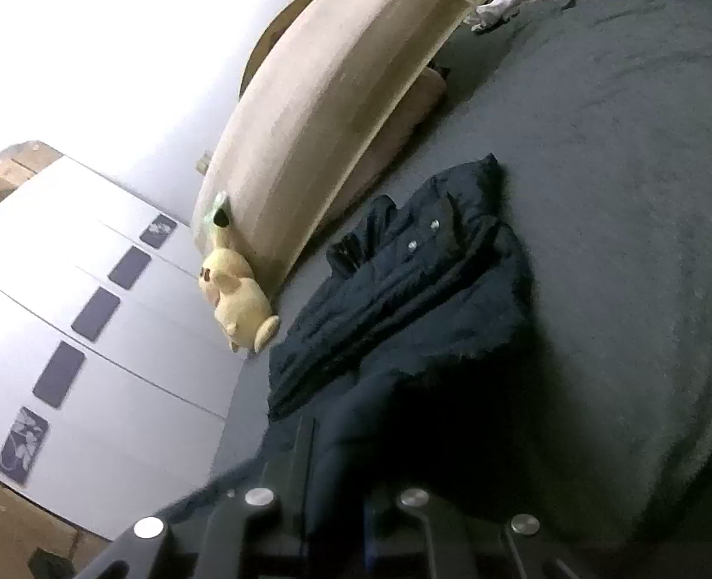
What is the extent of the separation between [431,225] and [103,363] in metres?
1.711

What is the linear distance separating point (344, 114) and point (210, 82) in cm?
153.5

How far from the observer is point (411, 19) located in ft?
1.975

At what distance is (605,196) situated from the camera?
0.886ft

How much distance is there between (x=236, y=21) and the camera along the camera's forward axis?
1.522m

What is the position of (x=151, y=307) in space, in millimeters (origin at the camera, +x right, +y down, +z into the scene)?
(-1137, 81, 1776)

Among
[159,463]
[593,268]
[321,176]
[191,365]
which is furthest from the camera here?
[191,365]

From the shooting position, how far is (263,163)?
89.9 cm

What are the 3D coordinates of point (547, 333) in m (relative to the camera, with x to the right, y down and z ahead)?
(0.158, 0.033, 0.264)

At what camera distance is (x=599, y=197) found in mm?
277

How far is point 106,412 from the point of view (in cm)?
128.7

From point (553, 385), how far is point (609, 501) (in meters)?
0.101

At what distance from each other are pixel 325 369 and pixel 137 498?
137.0cm

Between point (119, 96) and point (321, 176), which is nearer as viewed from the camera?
point (321, 176)

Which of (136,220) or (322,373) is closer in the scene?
(322,373)

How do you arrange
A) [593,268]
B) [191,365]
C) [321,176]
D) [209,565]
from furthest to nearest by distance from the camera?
[191,365], [321,176], [593,268], [209,565]

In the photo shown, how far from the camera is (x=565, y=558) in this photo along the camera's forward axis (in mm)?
51

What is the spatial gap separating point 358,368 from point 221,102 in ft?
6.715

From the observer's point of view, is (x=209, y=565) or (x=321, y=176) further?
(x=321, y=176)

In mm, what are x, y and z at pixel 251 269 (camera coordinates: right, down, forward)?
(-320, -63, 1070)

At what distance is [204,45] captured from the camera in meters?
1.598

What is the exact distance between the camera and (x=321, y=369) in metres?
0.458

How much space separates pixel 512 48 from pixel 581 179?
1.856 ft
